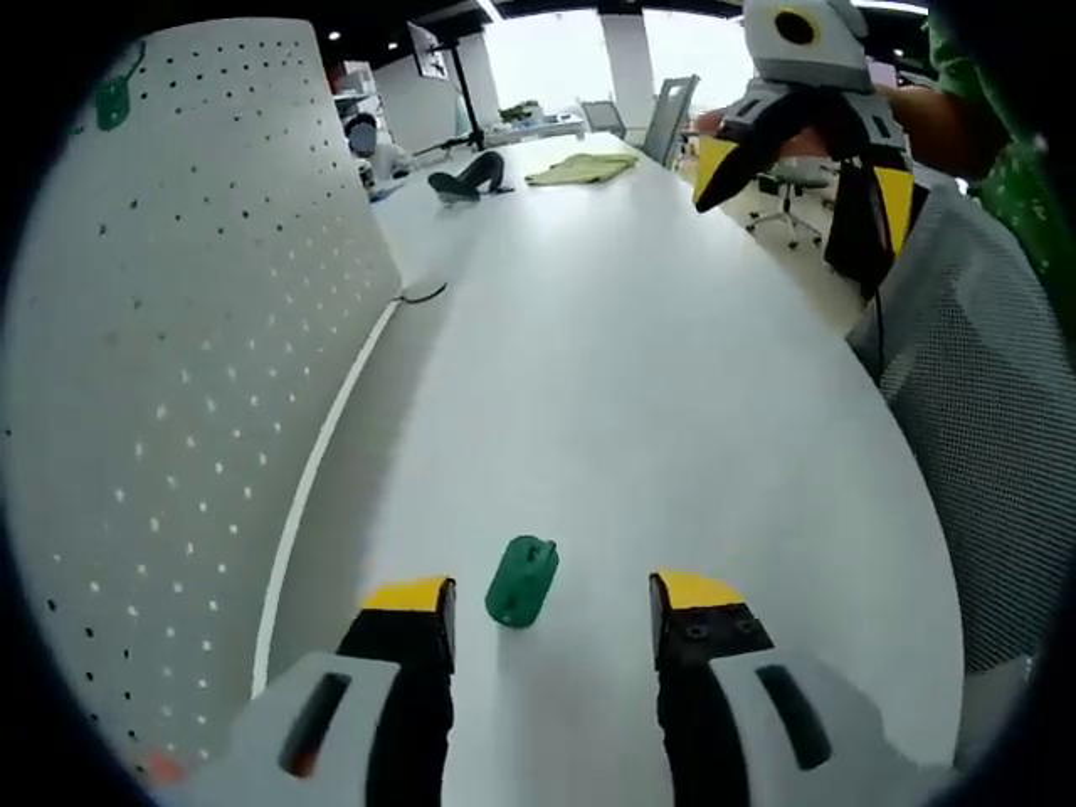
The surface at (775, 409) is 0.0 cm above the work surface.
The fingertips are 4.1 cm off the work surface.
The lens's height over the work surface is 16.6 cm.
